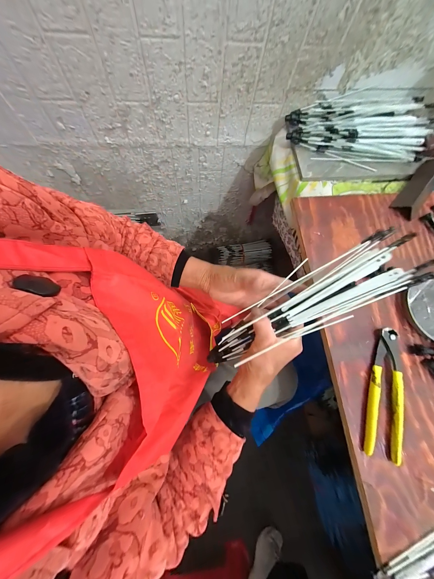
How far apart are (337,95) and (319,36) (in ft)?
0.422

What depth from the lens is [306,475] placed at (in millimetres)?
944

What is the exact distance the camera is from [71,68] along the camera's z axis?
0.370m

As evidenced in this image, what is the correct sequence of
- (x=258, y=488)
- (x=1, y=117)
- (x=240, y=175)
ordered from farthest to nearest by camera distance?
1. (x=258, y=488)
2. (x=240, y=175)
3. (x=1, y=117)

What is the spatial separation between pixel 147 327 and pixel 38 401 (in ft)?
0.328

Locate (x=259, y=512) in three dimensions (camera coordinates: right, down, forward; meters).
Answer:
(0.211, 1.095, 0.946)

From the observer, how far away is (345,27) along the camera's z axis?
0.357 m

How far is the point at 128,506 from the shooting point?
17.3 centimetres

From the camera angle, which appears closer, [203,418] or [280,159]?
[203,418]

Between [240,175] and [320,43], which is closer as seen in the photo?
[320,43]

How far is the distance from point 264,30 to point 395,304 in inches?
22.17

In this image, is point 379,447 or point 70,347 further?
point 379,447

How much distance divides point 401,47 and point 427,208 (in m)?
0.325

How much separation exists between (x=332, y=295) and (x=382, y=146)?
45.4 cm

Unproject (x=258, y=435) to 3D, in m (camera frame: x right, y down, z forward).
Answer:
(0.198, 0.693, 0.915)

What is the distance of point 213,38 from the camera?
0.354m

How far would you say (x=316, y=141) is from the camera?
45.7 centimetres

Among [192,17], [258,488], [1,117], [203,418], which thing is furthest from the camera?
[258,488]

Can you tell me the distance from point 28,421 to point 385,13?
0.758 m

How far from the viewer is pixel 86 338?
0.130 metres

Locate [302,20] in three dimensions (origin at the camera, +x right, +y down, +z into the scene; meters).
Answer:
(0.154, -0.483, 0.345)

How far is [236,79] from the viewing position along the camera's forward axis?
1.355 ft

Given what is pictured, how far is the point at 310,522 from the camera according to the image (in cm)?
87.2
